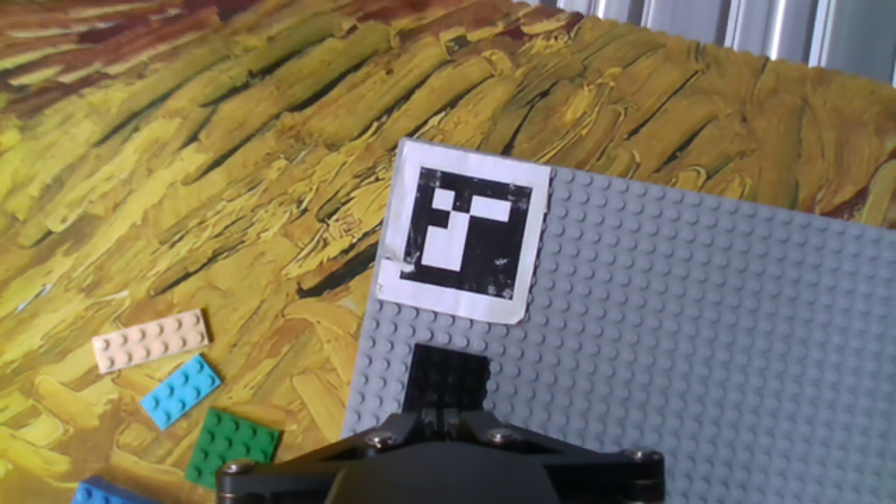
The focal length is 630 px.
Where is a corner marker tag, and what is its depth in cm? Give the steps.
Pixel: (468, 196)
Opposite edges: (445, 313), (477, 152)
Apparent span = √((477 − 445)² + (313 − 152)²) = 164 px
Real span ≈ 7.1 cm
Depth = focal length × real span / apparent span = 630 × 7.1 / 164 = 27.3 cm
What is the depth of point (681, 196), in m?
0.277
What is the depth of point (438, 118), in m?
0.280
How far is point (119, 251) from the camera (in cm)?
27.6
